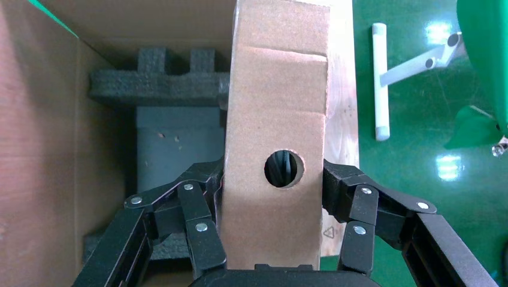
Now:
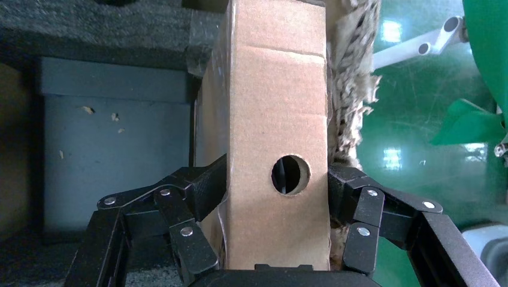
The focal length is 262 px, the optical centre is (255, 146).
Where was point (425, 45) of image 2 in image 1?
[430, 60]
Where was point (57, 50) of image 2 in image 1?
[146, 102]
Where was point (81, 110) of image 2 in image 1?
[156, 135]
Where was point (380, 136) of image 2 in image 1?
[411, 144]
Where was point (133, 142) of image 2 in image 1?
[188, 155]
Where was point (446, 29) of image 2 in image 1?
[449, 44]
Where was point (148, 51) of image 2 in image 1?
[195, 99]
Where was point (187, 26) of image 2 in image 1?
[217, 82]
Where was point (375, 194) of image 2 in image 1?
on the gripper
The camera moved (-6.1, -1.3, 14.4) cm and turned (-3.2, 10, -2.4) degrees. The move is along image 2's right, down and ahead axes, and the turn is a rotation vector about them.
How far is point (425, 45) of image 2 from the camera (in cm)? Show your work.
Same point in image 1: (430, 60)
Lens distortion: small
Without the rotation = (430, 60) rotated by (3.2, -10, 2.4) degrees = (376, 58)
Disparity in x = 376 - 425 = -49 px
Pixels from centre = 376 - 255 = 121 px
Depth = (focal length × move right - pixels from centre × move ahead) / disparity = (262 × (-6.1) - 121 × 14.4) / (-49) = (-1598.2 - 1742.4) / (-49) = -3340.6 / (-49) = 68.2 cm
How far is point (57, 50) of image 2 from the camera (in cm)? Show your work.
Same point in image 1: (146, 102)
Lens distortion: small
Without the rotation = (146, 102) rotated by (3.2, -10, 2.4) degrees = (88, 76)
Disparity in x = 88 - 57 = 31 px
Pixels from centre = 88 - 255 = -167 px
Depth = (focal length × move right - pixels from centre × move ahead) / disparity = (262 × (-6.1) - (-167) × 14.4) / 31 = (-1598.2 - (-2404.8)) / 31 = 806.6 / 31 = 26.0 cm
